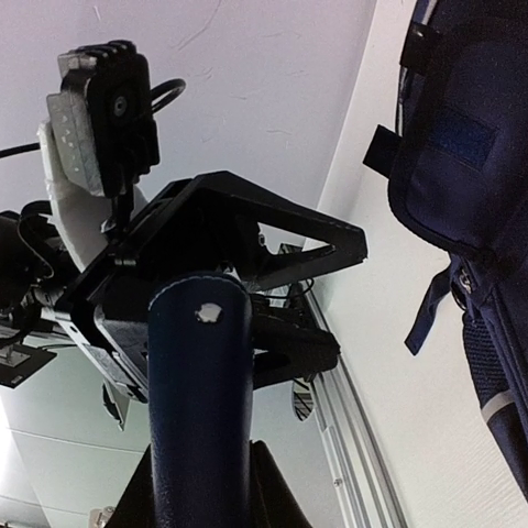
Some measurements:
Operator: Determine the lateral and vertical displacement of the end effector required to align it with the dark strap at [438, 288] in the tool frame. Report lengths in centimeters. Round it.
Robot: The gripper should go 22cm right and 8cm down.
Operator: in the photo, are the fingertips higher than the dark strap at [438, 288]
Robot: No.
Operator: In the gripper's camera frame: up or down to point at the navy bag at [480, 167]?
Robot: Up, in the image.
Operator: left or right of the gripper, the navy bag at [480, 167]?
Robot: From what I can see, right.
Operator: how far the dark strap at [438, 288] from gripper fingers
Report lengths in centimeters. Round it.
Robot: approx 33cm
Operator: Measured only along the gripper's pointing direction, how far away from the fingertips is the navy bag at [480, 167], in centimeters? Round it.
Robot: The navy bag at [480, 167]: 9cm.
